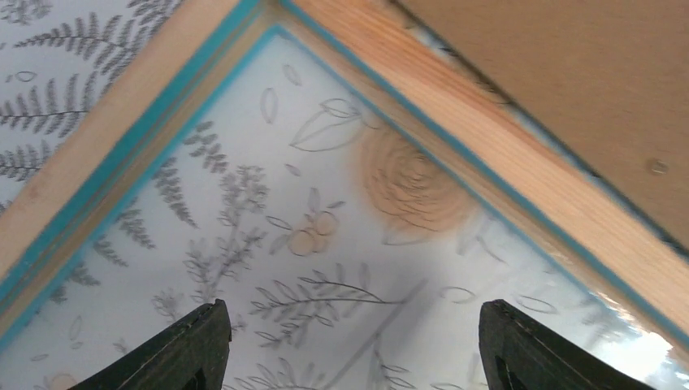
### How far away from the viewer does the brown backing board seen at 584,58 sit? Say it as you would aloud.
eleven centimetres

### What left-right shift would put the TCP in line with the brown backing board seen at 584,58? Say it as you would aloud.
seven centimetres to the right

